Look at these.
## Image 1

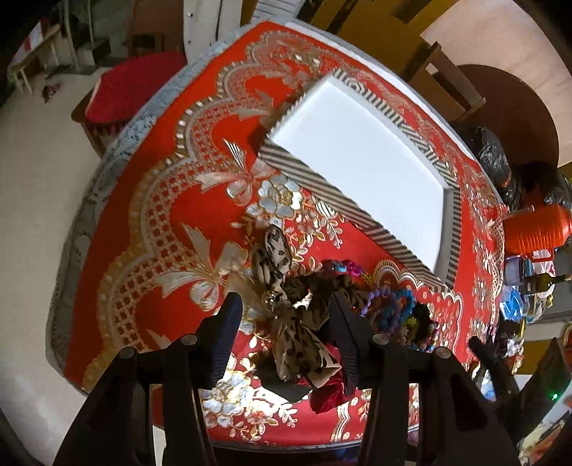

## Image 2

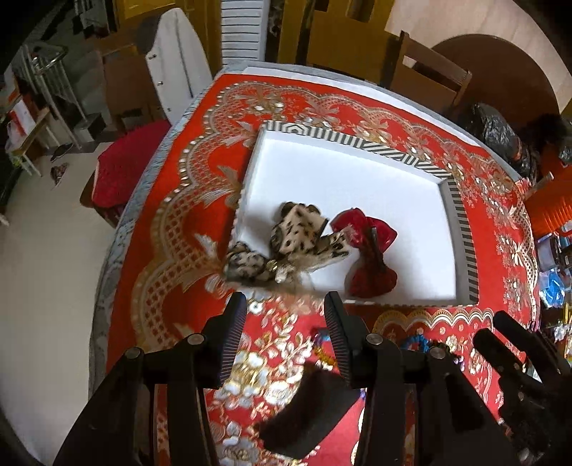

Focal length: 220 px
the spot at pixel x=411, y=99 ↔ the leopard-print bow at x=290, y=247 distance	96.6 cm
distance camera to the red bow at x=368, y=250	24.2 cm
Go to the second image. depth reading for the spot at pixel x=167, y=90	59.2 cm
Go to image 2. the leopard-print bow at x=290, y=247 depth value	17.5 cm
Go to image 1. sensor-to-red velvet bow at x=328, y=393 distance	18.5 cm
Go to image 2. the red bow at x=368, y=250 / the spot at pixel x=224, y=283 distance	16.4 cm
